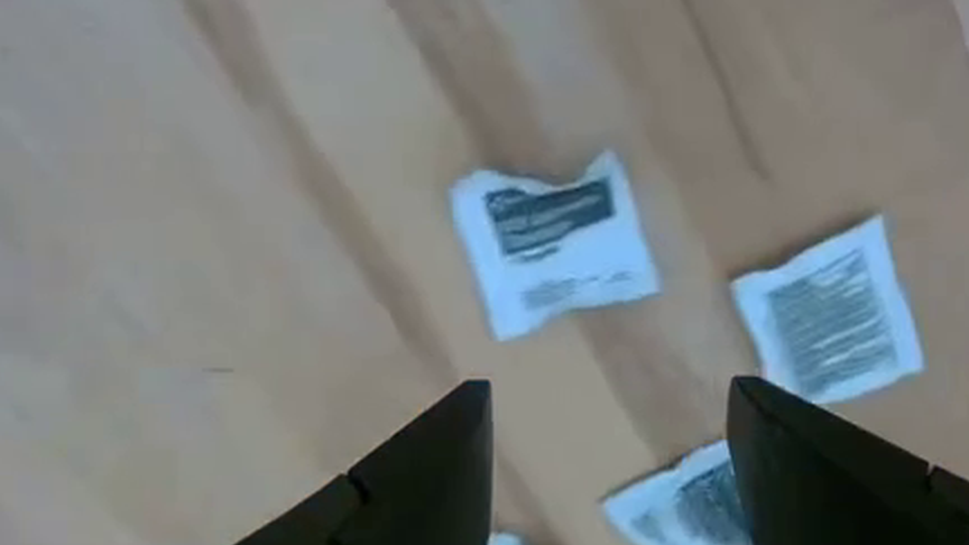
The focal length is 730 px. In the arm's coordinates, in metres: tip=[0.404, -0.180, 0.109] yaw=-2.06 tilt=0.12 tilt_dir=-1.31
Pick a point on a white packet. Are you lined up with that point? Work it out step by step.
White packet: at (557, 247)
Going straight down, the gripper lands at: (543, 246)
Error right in the image: about 0.005 m
Error up in the image: about -0.001 m
Image right, in the arm's axes = (cos(yaw), sin(yaw)) = (cos(-2.06), sin(-2.06)) = (-0.470, -0.883)
Image up, in the arm's axes = (-sin(yaw), cos(yaw)) = (0.883, -0.470)
Move = error right * image right + error up * image up = 0.005 * (-0.470, -0.883) + (-0.001) * (0.883, -0.470) = (-0.003, -0.004) m
Target = tip + move = (0.404, -0.180) + (-0.003, -0.004) = (0.401, -0.184) m
Length of the move = sqrt((-0.003)^2 + (-0.004)^2) = 0.005 m
Lined up (within 0.02 m)? 0.005 < 0.02, so yes
